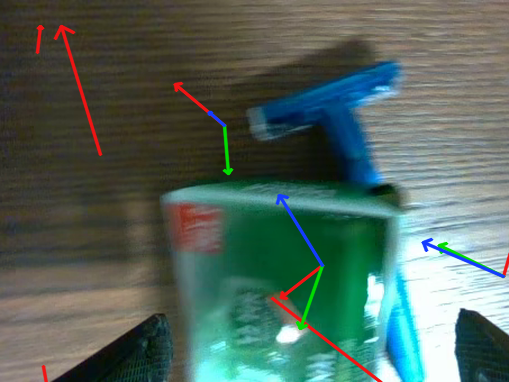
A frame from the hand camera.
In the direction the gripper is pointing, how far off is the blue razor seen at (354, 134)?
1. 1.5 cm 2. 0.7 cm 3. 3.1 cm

3.

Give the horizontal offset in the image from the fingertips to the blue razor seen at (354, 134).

Right by 1.5 cm

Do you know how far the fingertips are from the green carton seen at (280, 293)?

1.8 cm

